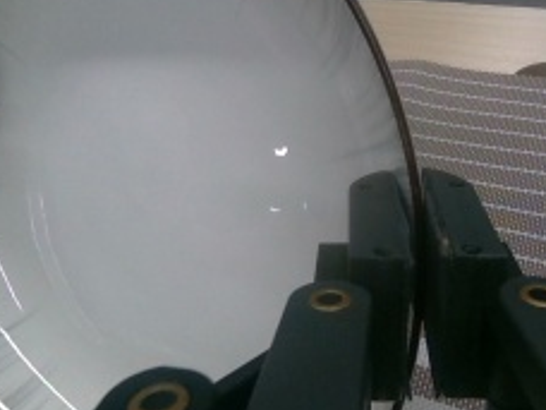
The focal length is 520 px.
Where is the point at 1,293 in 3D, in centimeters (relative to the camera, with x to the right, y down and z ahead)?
(-8.8, 2.9, 19.1)

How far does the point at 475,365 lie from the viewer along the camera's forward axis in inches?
2.89

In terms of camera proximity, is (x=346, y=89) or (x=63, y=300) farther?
(x=63, y=300)

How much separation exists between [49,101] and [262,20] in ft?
0.291

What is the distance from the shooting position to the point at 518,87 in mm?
284

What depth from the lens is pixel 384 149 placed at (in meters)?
0.111

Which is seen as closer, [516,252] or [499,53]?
[516,252]

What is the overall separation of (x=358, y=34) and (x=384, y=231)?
0.045 m

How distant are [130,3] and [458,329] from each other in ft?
0.417

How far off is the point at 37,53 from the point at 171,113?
4.8cm

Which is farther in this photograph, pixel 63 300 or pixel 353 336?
pixel 63 300

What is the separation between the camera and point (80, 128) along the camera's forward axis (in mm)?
179

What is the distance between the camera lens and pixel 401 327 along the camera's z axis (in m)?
0.076

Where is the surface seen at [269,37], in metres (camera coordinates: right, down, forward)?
(-0.001, -0.041, 0.126)

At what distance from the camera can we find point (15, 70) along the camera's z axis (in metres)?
0.178

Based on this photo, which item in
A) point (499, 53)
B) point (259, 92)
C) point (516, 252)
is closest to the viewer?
point (259, 92)

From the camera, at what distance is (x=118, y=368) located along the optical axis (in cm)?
18.0

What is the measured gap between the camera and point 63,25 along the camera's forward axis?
6.59 inches

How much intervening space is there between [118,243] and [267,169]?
63 mm

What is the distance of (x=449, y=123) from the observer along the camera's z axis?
11.04 inches

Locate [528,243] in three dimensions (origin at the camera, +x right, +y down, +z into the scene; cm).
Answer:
(11.5, 1.8, 22.1)

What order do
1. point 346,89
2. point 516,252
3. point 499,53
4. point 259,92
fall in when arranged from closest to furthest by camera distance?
point 346,89 → point 259,92 → point 516,252 → point 499,53

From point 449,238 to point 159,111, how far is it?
0.114m
